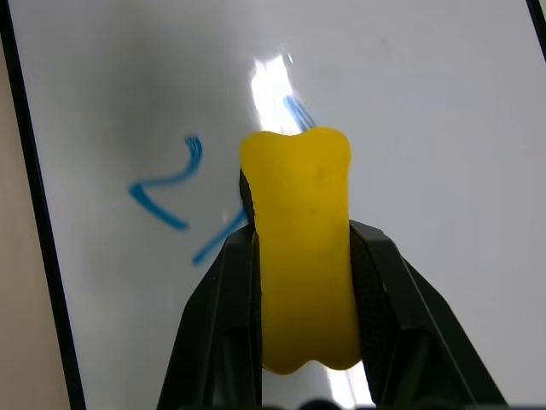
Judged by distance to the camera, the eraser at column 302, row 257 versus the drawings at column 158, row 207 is closer.
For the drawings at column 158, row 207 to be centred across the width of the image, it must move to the right.
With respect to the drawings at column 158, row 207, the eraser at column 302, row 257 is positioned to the right in the frame.
